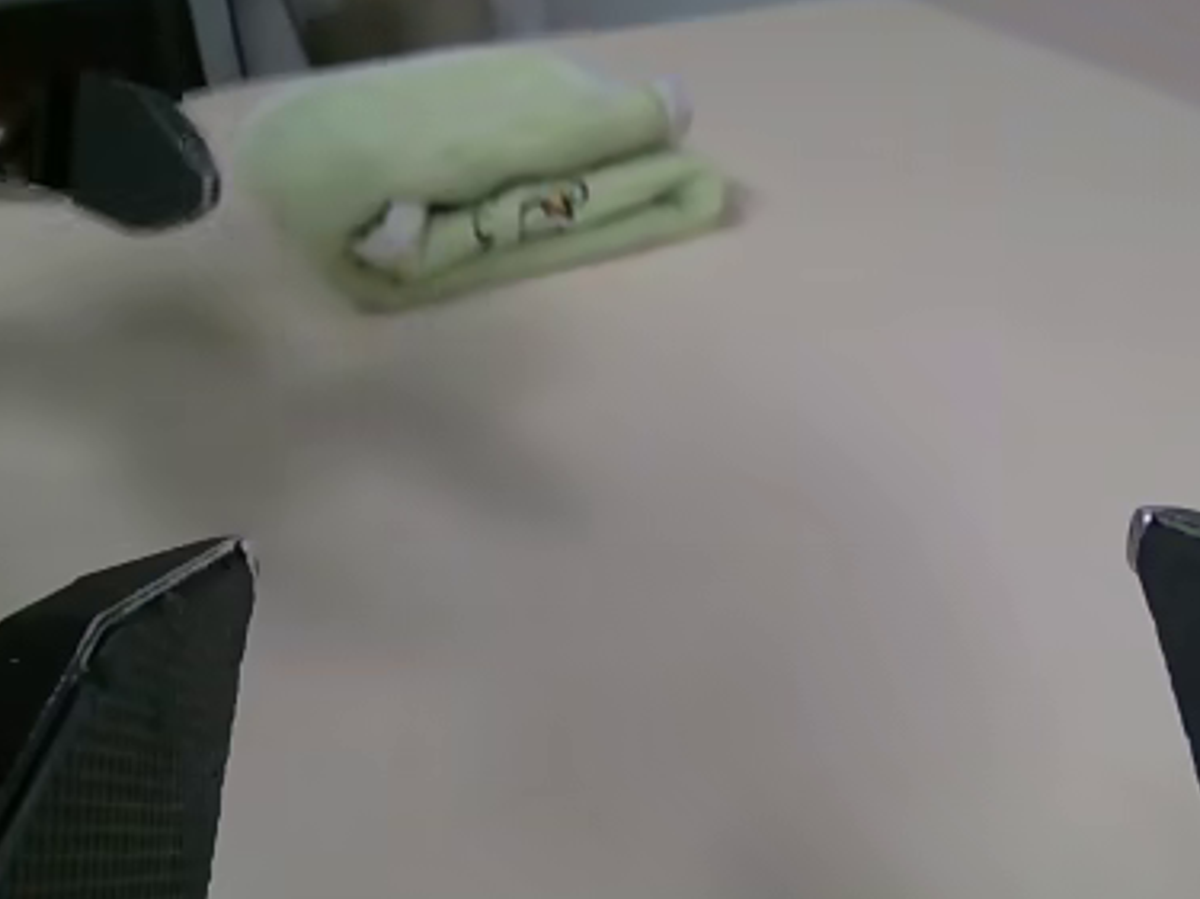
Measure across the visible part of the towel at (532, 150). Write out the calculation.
True span ≈ 15.2 cm
Edge pixels: (276, 217), (688, 111)
Span in pixels = √((688 − 276)² + (217 − 111)²) = 425 px
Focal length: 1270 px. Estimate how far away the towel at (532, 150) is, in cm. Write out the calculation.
Depth = focal length × true span ÷ span in pixels = 1270 × 15.2 ÷ 425 = 45.4 cm
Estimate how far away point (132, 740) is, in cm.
7.4
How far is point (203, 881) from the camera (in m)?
0.085
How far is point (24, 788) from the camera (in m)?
0.063
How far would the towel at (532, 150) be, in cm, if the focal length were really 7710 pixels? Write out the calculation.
Depth = focal length × true span ÷ span in pixels = 7710 × 15.2 ÷ 425 = 275.7 cm
